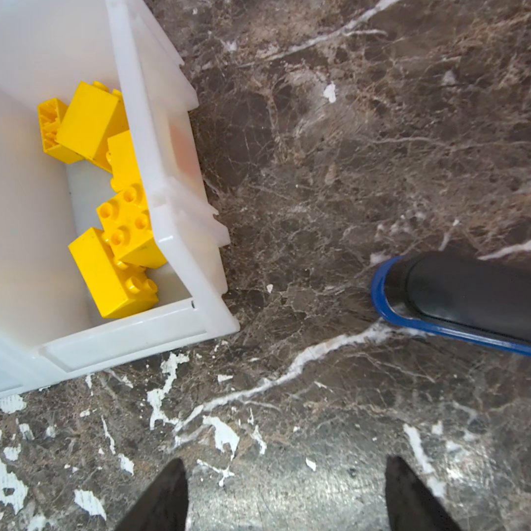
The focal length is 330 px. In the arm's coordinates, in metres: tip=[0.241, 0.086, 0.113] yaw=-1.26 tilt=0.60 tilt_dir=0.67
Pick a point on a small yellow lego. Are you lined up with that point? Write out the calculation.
Small yellow lego: at (51, 111)
Spot straight below the gripper: (322, 394)
Gap right in the image ~ -0.175 m
Gap up in the image ~ 0.172 m
Image right, in the arm's axes = (cos(yaw), sin(yaw)) = (cos(-1.26), sin(-1.26)) = (0.306, -0.952)
Image up, in the arm's axes = (-sin(yaw), cos(yaw)) = (0.952, 0.306)
Move = gap right * image right + gap up * image up = -0.175 * (0.306, -0.952) + 0.172 * (0.952, 0.306) = (0.110, 0.219) m
Goal = tip + move = (0.241, 0.086) + (0.110, 0.219) = (0.351, 0.305) m
Length of the move = sqrt(0.110**2 + 0.219**2) = 0.245 m
Lined up (within 0.02 m)? 0.245 >= 0.02, so no
